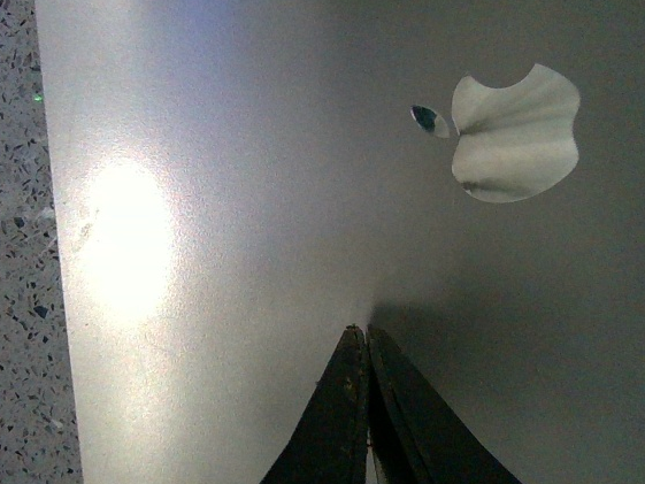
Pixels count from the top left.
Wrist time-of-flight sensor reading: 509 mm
The logo at x=517, y=132 — depth? -> About 10.6 cm.
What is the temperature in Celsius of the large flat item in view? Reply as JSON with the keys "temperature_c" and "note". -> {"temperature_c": null, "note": "The temperature can't be told from a photo."}
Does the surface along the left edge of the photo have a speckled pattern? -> Yes, it's speckled.
What is the distance between the spot at pixel x=599, y=190 and the logo at x=517, y=132, measured point to point? -> About 2.4 cm.
Need depth of the lid at x=246, y=187 from the camera. -> About 10.5 cm.
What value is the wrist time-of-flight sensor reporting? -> 509 mm
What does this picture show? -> A dark, pointed gripper is over a smooth silver surface with a shiny apple-shaped logo, which looks like a laptop lid and reflects a bright light.
